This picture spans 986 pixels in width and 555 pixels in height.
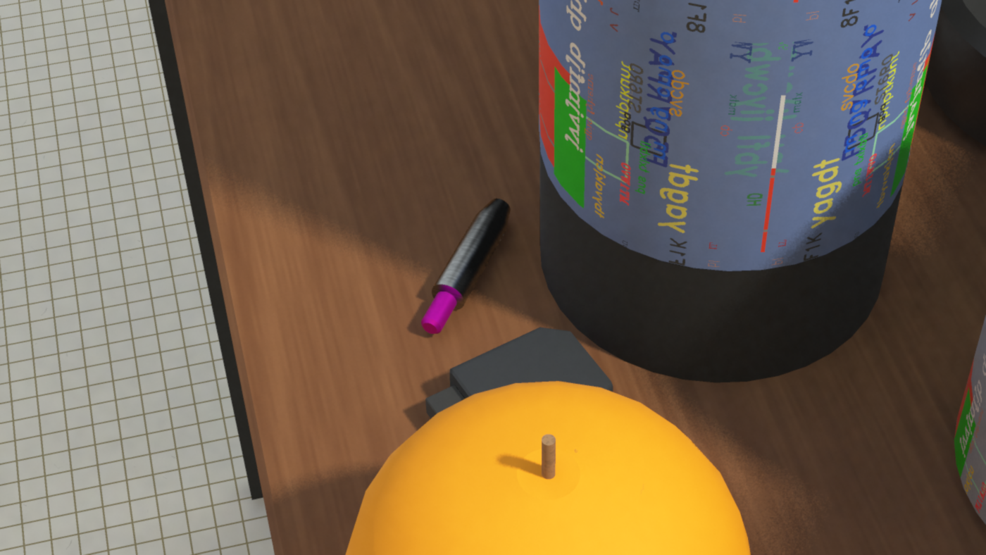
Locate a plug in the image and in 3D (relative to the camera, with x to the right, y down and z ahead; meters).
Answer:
(467,264), at (-0.006, -0.003, 0.448)

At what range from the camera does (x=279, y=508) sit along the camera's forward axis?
0.410 meters

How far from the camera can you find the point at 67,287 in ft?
5.390

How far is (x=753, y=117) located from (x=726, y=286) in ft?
0.170

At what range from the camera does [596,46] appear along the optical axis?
0.372m

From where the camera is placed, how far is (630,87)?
0.373 meters

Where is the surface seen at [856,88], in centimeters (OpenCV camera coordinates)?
(7.5, -3.9, 36.8)

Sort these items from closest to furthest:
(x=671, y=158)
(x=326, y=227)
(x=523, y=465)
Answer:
(x=523, y=465)
(x=671, y=158)
(x=326, y=227)

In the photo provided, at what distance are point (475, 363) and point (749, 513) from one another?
0.238ft

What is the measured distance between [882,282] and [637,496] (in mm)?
153

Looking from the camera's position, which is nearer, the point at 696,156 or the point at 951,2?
the point at 696,156

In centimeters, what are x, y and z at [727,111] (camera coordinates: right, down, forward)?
(4.8, -3.4, 36.7)

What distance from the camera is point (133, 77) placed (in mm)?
1837

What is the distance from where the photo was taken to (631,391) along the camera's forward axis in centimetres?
43.1

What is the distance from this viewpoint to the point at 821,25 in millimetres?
351

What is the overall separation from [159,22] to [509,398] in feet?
2.658

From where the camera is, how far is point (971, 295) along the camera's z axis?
44.9cm

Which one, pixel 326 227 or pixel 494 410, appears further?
pixel 326 227
